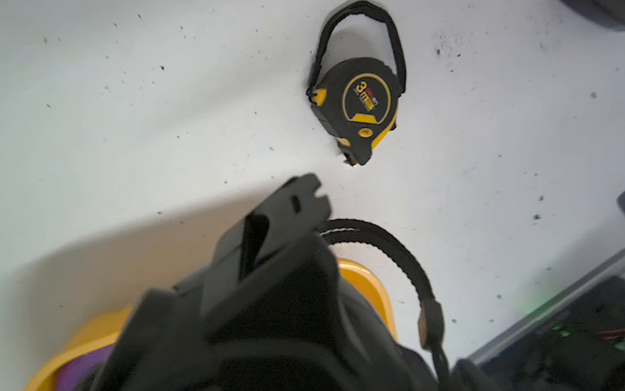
[request] Estimate the camera's range to point 271,37. Give it in mm. A rough figure will do. Just the number.
[reply] 280
[request] Between point 3,12 and point 599,29, what's closest to the camera?
[reply] point 3,12
[request] How far does the camera sit from point 12,103 in mm? A rough figure will do. Just the number.
[reply] 236
[request] How far back from the lens is point 40,142 in mm? A rough figure will do. Just the number.
[reply] 246
